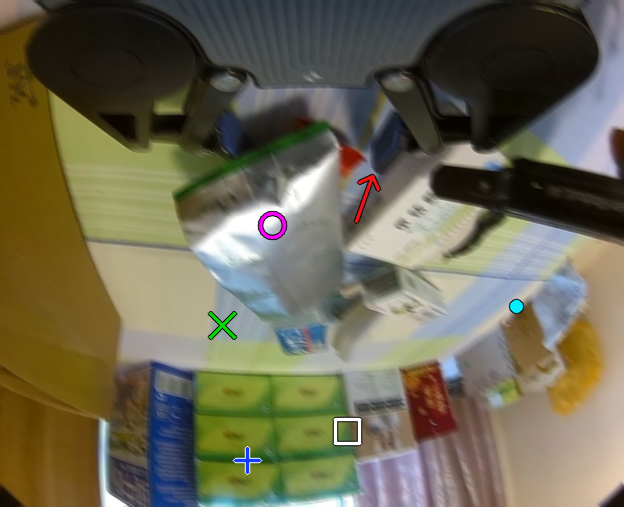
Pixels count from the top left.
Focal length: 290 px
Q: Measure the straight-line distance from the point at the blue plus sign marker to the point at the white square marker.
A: 0.180 m.
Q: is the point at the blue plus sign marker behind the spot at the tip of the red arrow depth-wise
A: Yes.
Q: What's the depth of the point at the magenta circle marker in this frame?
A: 0.135 m.
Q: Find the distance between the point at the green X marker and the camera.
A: 0.317 m.
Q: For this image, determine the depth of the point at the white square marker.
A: 0.426 m.
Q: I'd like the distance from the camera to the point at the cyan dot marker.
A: 0.412 m.
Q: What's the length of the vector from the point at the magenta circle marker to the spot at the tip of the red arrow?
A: 0.085 m.
